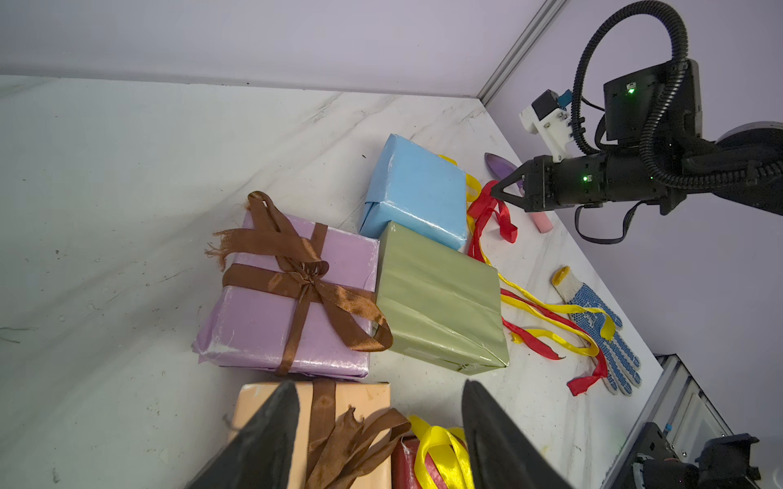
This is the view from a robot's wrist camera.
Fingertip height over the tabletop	229mm
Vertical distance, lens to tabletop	328mm
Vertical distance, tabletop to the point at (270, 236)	93mm
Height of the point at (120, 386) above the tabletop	0mm
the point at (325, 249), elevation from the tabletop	77mm
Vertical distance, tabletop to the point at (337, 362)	78mm
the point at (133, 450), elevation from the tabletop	0mm
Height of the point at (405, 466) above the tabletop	75mm
